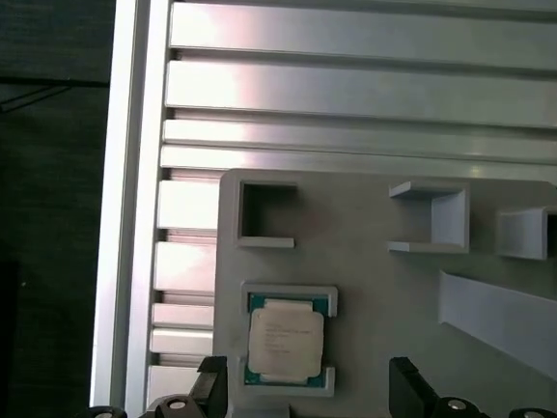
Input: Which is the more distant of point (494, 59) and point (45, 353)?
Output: Point (45, 353).
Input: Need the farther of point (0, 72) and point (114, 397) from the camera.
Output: Point (0, 72).
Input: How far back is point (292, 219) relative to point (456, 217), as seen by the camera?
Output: Roughly 1.3 inches.
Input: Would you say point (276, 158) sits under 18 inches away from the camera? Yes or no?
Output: Yes.
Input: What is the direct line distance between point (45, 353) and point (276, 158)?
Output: Roughly 44.2 inches.
